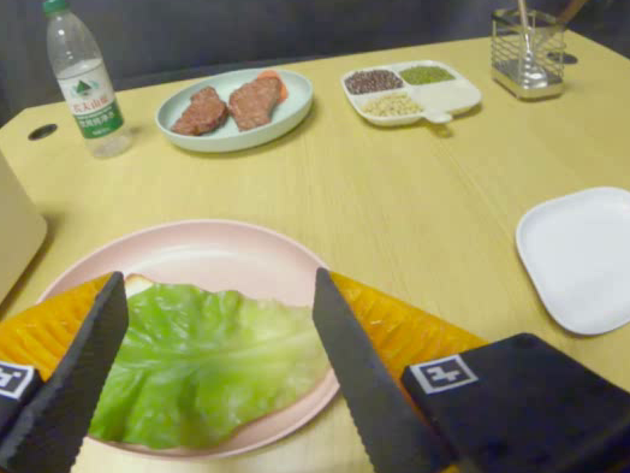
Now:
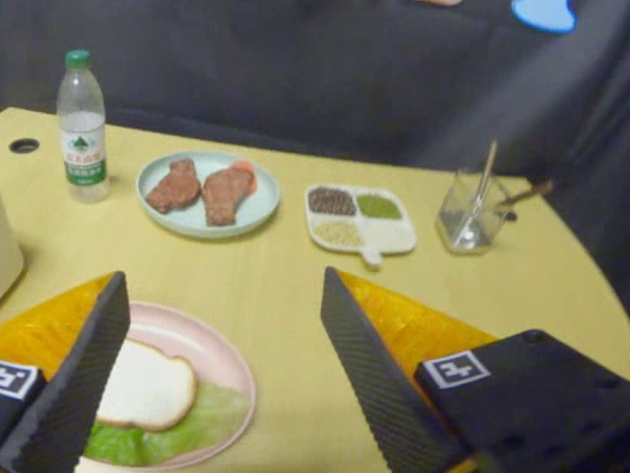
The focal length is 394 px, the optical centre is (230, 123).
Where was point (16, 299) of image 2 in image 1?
[44, 266]
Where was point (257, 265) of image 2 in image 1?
[309, 160]
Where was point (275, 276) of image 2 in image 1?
[333, 165]
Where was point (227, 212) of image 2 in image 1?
[261, 118]
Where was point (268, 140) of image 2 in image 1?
[291, 57]
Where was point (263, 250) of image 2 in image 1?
[312, 144]
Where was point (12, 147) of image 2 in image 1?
[31, 137]
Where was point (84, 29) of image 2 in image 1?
[73, 9]
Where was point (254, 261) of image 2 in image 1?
[304, 157]
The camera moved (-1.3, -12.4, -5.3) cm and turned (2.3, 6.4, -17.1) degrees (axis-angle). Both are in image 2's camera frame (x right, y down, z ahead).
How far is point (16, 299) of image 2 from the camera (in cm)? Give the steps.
Same point in image 1: (44, 266)
Lens distortion: too large to triangulate
Depth by eye ≈ 34.6 cm
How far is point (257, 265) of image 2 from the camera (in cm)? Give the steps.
Same point in image 1: (309, 160)
Lens distortion: too large to triangulate
Depth by eye ≈ 45.2 cm
